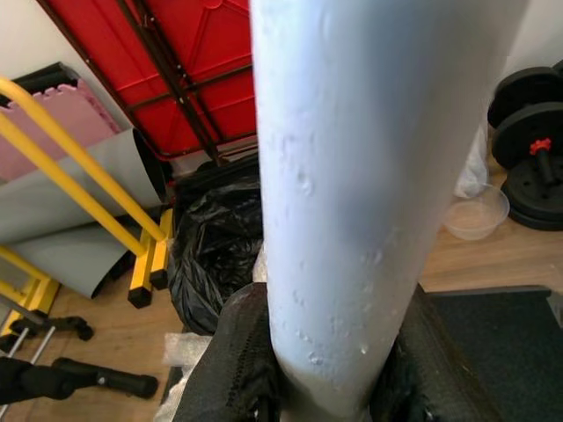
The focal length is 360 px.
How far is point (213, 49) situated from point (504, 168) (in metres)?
0.82

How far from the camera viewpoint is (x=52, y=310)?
47.64 inches

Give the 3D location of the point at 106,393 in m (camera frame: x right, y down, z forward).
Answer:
(-0.472, 0.498, 0.949)

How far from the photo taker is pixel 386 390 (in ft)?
0.22

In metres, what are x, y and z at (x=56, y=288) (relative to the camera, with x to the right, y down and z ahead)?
(-0.800, 0.289, 1.257)

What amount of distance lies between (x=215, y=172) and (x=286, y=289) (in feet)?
2.79

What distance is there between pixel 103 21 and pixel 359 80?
42.12 inches

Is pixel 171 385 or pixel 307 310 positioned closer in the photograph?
pixel 307 310

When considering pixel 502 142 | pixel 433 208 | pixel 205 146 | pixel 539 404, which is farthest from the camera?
pixel 205 146

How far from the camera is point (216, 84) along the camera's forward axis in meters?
1.01

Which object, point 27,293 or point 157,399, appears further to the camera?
point 27,293

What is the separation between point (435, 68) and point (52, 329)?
127.1 centimetres

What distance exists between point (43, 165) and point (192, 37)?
49.4 centimetres

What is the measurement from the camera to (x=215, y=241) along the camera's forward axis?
872mm

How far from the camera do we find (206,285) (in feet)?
2.49

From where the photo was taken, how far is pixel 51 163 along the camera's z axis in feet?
2.94

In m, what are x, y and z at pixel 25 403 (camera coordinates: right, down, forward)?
(-0.729, 0.559, 1.016)

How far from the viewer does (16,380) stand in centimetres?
78.2

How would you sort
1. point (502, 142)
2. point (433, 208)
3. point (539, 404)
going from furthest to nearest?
point (502, 142) → point (539, 404) → point (433, 208)

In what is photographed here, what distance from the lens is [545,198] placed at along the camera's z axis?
31.53 inches

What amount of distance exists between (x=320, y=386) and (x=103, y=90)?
1.22 meters

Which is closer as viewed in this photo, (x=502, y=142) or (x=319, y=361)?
(x=319, y=361)

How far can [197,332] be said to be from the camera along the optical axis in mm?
761
